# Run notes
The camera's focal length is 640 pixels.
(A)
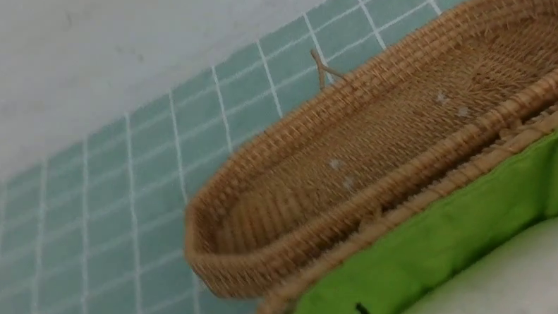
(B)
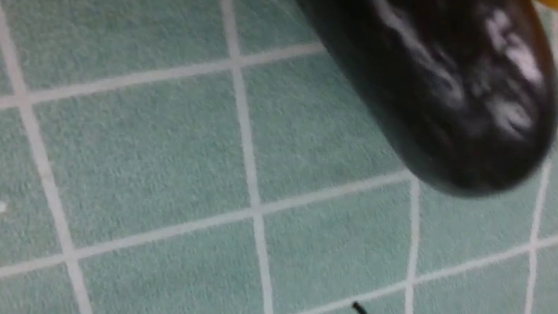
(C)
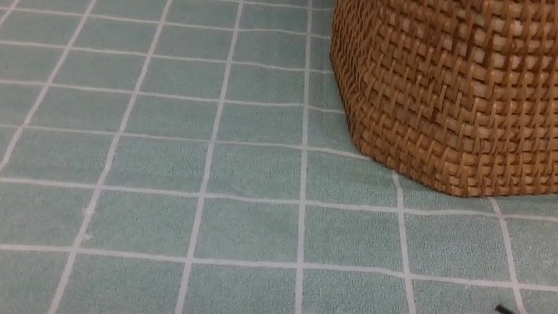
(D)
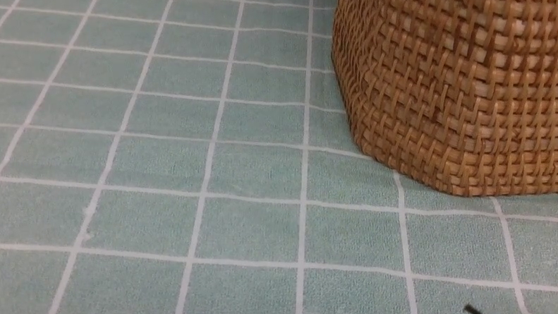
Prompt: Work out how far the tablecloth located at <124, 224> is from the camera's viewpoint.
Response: It's about 288 mm away.

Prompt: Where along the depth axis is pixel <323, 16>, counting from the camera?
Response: Its depth is about 436 mm.

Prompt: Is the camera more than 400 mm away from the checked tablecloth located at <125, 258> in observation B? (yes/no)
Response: no

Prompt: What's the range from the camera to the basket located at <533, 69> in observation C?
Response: About 272 mm.

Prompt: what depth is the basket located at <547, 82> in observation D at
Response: About 276 mm.

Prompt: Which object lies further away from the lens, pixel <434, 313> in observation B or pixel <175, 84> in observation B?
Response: That would be pixel <434, 313> in observation B.

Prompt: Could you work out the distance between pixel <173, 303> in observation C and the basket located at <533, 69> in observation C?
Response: That's roughly 181 mm.

